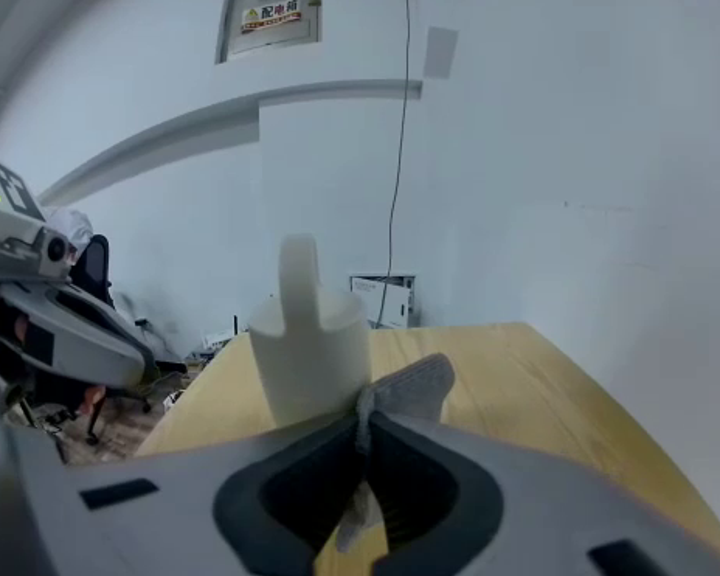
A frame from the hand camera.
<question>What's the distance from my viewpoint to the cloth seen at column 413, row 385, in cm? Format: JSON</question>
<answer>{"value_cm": 12}</answer>
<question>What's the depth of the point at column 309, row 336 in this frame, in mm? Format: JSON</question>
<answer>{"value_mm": 86}</answer>
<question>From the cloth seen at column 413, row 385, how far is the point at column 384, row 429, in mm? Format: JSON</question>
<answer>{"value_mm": 40}</answer>
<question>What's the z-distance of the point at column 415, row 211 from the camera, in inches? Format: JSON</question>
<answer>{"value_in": 37}</answer>
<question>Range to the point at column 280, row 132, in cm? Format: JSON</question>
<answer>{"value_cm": 85}</answer>
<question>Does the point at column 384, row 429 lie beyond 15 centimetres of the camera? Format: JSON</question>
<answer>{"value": false}</answer>
